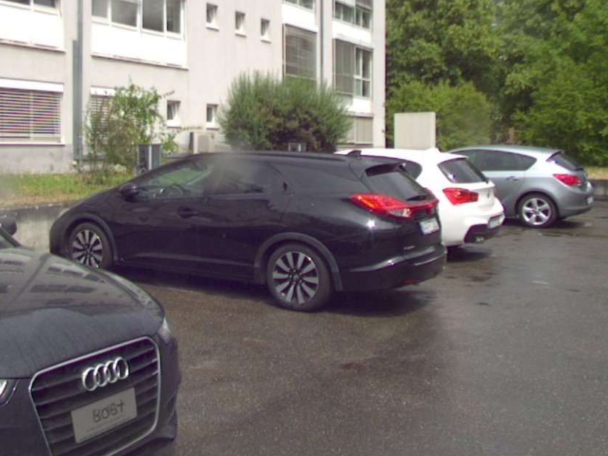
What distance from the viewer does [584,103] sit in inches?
1056

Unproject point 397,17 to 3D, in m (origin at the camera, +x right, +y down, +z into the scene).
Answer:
(5.48, -12.19, 44.07)

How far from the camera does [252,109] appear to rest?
1729 centimetres

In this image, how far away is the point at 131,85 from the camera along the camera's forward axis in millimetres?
18993

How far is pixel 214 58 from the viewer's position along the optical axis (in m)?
22.5

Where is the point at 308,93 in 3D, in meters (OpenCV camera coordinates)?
(0.08, -3.21, 17.99)

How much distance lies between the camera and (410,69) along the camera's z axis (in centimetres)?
4290

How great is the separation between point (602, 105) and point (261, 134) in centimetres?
1433

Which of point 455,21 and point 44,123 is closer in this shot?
point 44,123

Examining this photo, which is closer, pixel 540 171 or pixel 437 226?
pixel 437 226

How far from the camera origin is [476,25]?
4334cm

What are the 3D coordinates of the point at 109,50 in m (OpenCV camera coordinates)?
(-5.07, -4.48, 18.26)

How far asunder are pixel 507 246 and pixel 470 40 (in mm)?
33288

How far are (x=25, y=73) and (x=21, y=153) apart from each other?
1.77 meters

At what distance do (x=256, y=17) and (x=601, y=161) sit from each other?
12.5 meters

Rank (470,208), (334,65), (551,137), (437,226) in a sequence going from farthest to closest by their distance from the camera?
(334,65), (551,137), (470,208), (437,226)

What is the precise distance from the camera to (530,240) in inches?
470

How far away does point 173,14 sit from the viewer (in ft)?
69.7

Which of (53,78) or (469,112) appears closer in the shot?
(53,78)

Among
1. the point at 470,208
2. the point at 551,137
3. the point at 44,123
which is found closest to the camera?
the point at 470,208

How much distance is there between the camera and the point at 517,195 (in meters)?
14.4

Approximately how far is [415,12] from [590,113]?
1956 cm

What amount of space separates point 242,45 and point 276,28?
99.4 inches
